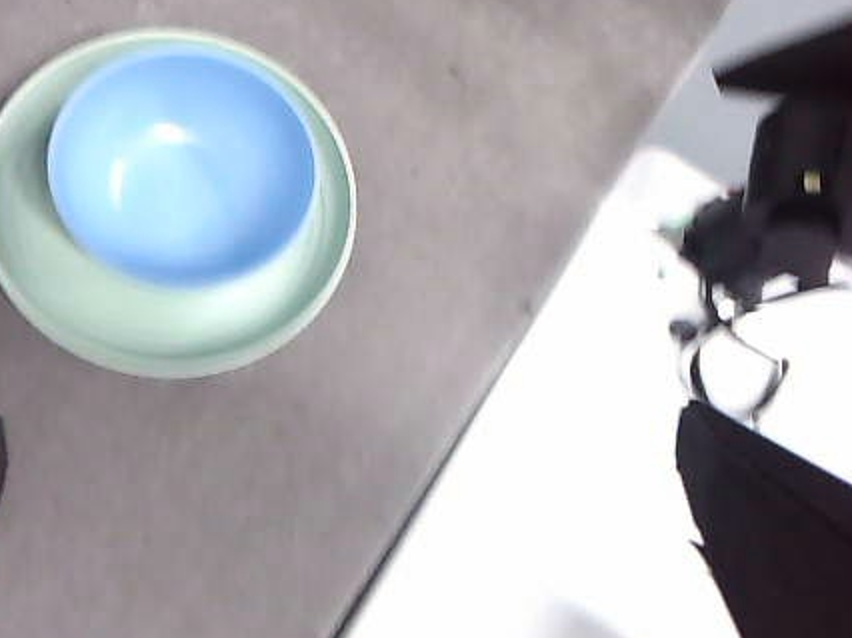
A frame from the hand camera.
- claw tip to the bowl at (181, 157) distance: 41 cm
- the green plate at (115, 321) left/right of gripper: left
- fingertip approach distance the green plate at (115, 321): 32 cm
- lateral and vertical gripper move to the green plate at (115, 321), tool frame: left: 12 cm / down: 15 cm
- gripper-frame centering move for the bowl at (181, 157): left: 9 cm / down: 8 cm
